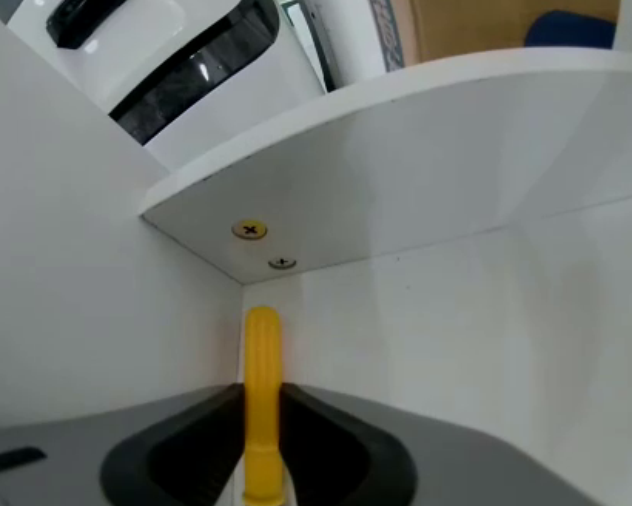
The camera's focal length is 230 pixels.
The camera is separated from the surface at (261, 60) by 37.5 cm.
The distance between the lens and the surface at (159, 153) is 40.6 cm.
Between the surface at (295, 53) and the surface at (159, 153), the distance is 36.4 cm.
